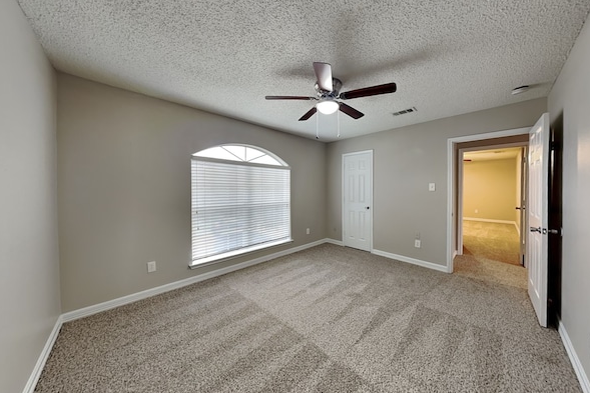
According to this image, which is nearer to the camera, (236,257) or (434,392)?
(434,392)

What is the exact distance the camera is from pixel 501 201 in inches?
281

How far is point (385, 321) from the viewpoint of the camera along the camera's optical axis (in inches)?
81.5

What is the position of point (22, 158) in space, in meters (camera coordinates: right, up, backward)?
(-1.69, 0.24, -1.39)

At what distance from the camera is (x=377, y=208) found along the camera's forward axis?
4135mm

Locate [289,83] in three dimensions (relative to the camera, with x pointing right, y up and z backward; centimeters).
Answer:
(-5, 117, -223)

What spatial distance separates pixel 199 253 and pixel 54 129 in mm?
1954

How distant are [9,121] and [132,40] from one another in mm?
919

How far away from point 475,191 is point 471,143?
5.26 metres

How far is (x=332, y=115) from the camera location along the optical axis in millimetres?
3120

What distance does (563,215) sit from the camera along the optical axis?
186 cm

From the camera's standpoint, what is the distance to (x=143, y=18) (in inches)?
55.7

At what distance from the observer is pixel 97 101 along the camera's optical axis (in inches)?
87.8

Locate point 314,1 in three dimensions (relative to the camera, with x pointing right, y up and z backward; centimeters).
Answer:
(11, 115, -127)

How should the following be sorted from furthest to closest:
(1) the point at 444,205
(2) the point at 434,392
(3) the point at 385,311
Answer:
(1) the point at 444,205 > (3) the point at 385,311 > (2) the point at 434,392

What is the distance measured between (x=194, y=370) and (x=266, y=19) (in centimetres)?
243

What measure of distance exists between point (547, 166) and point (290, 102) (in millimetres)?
2593

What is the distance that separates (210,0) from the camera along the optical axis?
1279 mm

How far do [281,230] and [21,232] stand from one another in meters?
3.20

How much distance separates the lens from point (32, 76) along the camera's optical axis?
154 centimetres

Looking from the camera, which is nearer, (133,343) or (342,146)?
(133,343)

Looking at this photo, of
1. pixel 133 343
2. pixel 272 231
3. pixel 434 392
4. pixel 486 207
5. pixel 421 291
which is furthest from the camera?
pixel 486 207
